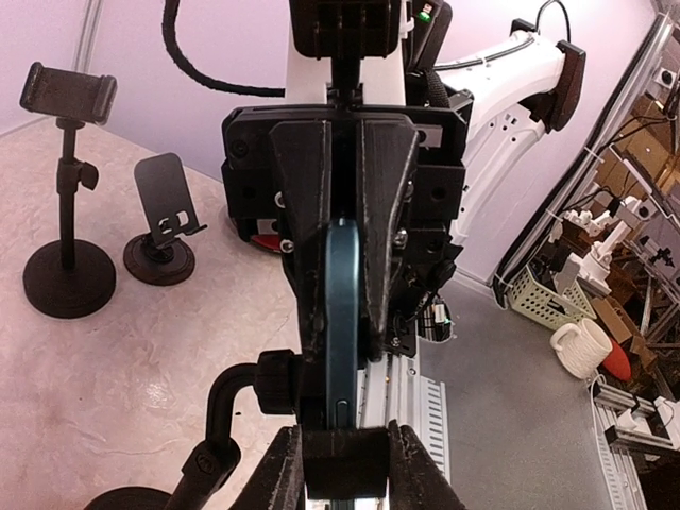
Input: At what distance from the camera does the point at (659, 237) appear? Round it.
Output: 314 cm
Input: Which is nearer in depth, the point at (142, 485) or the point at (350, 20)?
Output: The point at (350, 20)
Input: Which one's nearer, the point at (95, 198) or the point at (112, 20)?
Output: The point at (95, 198)
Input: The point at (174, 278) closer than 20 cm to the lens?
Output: Nope
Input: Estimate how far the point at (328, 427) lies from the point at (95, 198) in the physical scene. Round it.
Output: 53 cm
